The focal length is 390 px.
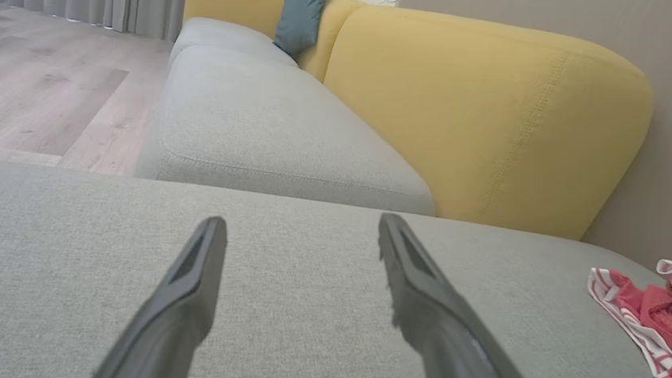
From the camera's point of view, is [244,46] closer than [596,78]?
No

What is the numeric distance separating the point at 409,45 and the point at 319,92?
307 millimetres

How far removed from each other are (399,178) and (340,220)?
1.116 feet

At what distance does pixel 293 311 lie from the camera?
30.0 cm

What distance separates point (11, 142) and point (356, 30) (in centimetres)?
121.4

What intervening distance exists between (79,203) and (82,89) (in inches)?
66.17

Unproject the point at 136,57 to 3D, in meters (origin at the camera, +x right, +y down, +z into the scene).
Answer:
(-1.337, -0.888, 2.515)

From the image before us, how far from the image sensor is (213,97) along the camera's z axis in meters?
0.825

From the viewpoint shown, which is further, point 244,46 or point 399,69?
point 244,46

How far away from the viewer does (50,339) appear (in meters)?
0.217

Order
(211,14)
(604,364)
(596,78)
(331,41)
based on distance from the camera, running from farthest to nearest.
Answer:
(211,14) > (331,41) > (596,78) > (604,364)

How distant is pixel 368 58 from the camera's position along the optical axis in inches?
51.61

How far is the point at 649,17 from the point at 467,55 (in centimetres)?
37.3

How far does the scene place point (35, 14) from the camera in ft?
9.377

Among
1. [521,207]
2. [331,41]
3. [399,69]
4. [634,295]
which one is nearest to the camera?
[634,295]

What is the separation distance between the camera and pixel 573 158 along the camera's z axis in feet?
2.449

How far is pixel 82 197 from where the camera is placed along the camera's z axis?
0.361 meters

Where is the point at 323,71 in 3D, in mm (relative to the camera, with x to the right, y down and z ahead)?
(-55, -515, 1727)

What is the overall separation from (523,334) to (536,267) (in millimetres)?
165

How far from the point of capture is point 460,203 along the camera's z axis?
809mm

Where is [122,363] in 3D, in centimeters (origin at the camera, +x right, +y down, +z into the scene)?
(-3.4, 2.8, 6.0)

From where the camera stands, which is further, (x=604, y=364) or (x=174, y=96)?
(x=174, y=96)

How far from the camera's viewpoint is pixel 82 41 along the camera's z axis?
2482 mm
